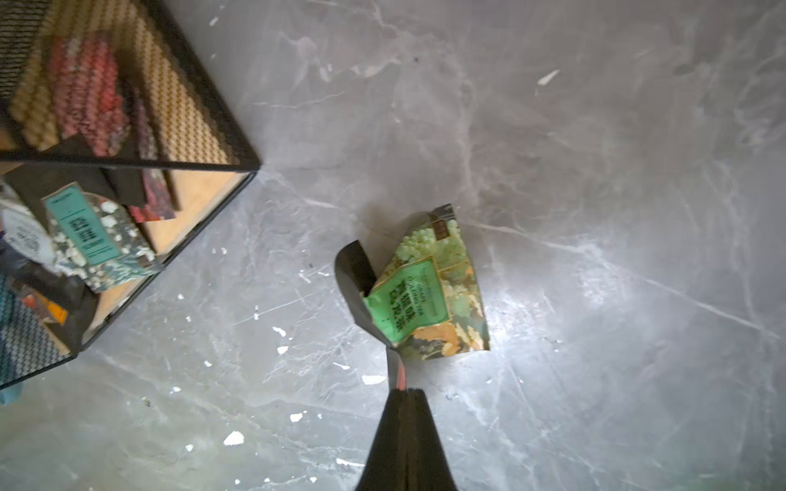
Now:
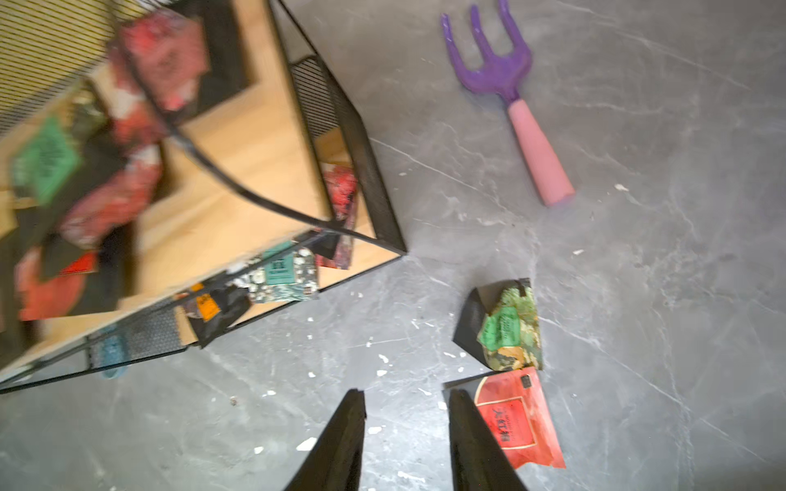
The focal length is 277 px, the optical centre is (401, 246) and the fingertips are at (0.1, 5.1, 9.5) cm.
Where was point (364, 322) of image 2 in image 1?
[240, 287]
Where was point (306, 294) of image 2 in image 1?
[145, 267]
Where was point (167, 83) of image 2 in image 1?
out of view
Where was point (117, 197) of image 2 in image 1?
out of view
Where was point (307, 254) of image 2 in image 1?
[113, 208]
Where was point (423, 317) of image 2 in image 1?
[313, 264]
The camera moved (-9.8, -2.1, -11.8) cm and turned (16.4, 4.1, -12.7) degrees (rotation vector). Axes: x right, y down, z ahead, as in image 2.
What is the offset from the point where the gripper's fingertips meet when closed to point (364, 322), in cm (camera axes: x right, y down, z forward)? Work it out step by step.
In image 1: (240, 287)
Lens distortion: small
With the camera's turn undone = (240, 287) rotated by (-16.4, -4.1, 12.7) degrees = (184, 333)
Disparity in x = 184 − 364 = -180 px
Pixels from centre = 184 − 401 = -217 px
Depth = (focal length × move right − pixels from centre × move ahead) ÷ disparity = (277 × (-9.8) − (-217) × (-11.8)) ÷ (-180) = (-2714.6 − 2560.6) ÷ (-180) = -5275.2 ÷ (-180) = 29.3 cm
Right of the camera ≈ -3.9 cm
Down from the camera ≈ 7.5 cm
Offset = (right, down, depth) − fingertips = (-3.9, 7.5, 29.3) − (0.1, 5.1, 9.5) = (-4.0, 2.4, 19.8) cm
If I closed now, would that point be between the fingertips? no
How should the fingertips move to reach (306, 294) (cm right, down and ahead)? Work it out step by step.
In image 1: (145, 267)
Lens distortion: small
With the camera's turn undone = (145, 267) rotated by (-16.4, -4.1, 12.7) degrees = (88, 287)
Disparity in x = 88 − 306 = -218 px
Pixels from centre = 88 − 401 = -313 px
Depth = (focal length × move right − pixels from centre × move ahead) ÷ disparity = (277 × (-9.8) − (-313) × (-11.8)) ÷ (-218) = (-2714.6 − 3693.4) ÷ (-218) = -6408 ÷ (-218) = 29.4 cm
Right of the camera ≈ -10.1 cm
Down from the camera ≈ 4.7 cm
Offset = (right, down, depth) − fingertips = (-10.1, 4.7, 29.4) − (0.1, 5.1, 9.5) = (-10.2, -0.4, 19.9) cm
If I closed now, would that point be between the fingertips? no
